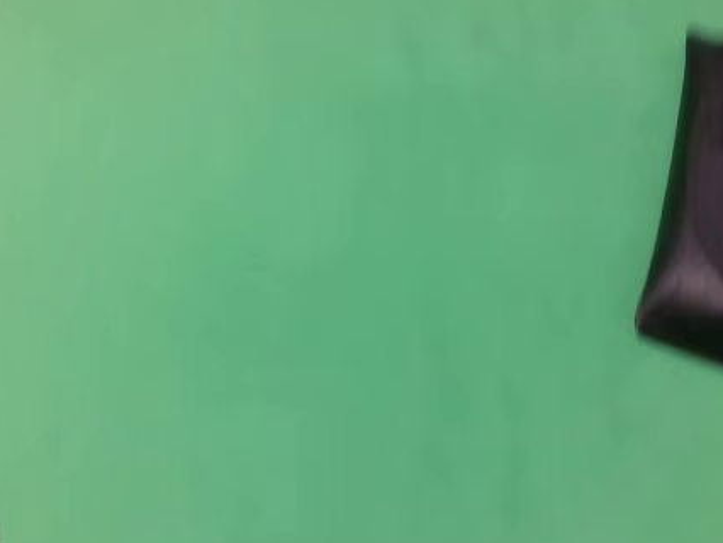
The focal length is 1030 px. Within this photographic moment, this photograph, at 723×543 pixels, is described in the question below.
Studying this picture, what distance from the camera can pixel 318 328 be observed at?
390 millimetres

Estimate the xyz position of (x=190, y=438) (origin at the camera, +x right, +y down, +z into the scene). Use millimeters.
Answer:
(-60, 59, 366)

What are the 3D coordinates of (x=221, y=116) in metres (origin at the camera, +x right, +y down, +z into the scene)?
(-0.060, -0.067, 0.445)

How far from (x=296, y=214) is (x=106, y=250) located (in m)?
0.076

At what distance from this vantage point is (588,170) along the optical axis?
43.2 centimetres

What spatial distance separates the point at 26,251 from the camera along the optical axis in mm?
406

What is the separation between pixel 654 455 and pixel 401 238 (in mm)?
127

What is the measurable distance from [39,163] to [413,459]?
0.198 metres

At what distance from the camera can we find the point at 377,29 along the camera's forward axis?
47.3 cm

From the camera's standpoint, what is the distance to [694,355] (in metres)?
0.387

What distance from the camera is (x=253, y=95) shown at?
1.479ft

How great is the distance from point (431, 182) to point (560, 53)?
0.095 metres

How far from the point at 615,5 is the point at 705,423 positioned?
0.210 meters

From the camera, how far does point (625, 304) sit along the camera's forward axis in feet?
1.309

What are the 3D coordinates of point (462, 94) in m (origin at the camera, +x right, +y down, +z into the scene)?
(0.044, -0.078, 0.454)

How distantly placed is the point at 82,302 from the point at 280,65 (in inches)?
5.57

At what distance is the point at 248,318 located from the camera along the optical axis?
39.3 cm

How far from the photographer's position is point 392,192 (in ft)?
1.394
